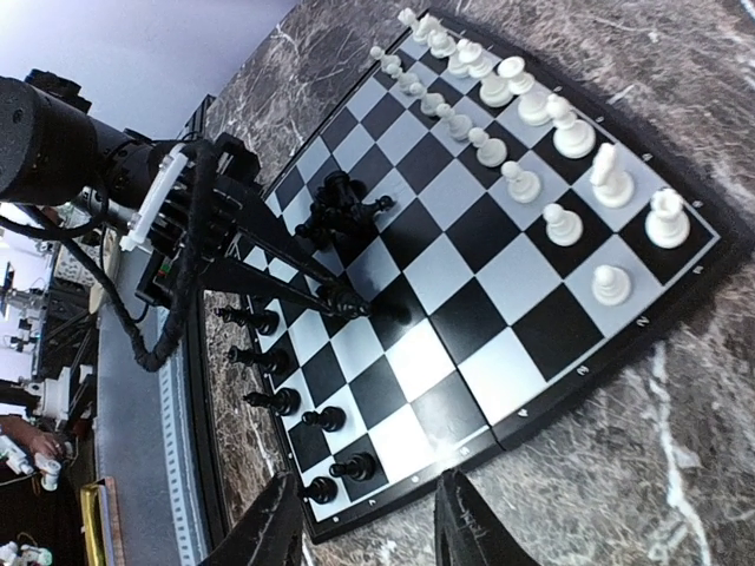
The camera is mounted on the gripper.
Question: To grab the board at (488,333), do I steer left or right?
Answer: right

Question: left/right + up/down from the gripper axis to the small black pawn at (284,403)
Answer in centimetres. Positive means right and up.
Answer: [-5.4, -9.1]

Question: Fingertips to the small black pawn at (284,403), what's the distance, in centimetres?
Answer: 16.8

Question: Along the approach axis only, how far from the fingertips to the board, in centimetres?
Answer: 9.1

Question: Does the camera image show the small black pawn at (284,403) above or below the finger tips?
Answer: above

